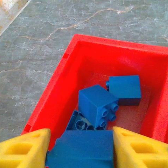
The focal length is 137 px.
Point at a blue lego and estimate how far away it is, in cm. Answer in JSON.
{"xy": [83, 150], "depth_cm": 8.2}
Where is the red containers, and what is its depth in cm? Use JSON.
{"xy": [163, 56], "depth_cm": 13.4}
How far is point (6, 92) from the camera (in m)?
0.267
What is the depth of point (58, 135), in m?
0.181
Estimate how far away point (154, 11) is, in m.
0.259
